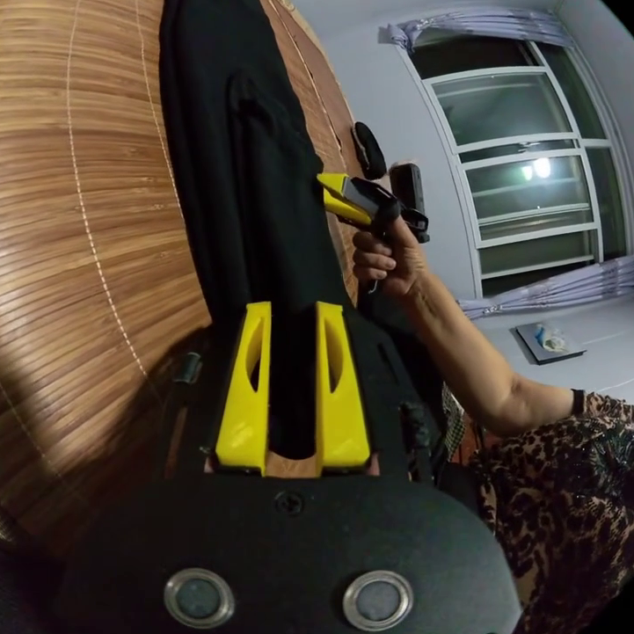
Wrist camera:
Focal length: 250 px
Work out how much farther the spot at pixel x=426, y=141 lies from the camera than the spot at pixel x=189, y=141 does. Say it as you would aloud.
one hundred eighty-four centimetres
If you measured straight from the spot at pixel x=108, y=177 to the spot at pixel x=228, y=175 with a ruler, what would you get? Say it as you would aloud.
nine centimetres
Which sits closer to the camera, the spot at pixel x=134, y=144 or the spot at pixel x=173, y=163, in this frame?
the spot at pixel x=134, y=144
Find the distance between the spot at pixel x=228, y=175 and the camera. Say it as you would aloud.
seventeen centimetres
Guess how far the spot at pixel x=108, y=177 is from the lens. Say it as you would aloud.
eleven centimetres
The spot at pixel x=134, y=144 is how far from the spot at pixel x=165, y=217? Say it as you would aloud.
seven centimetres
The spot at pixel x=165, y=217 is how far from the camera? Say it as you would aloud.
sixteen centimetres
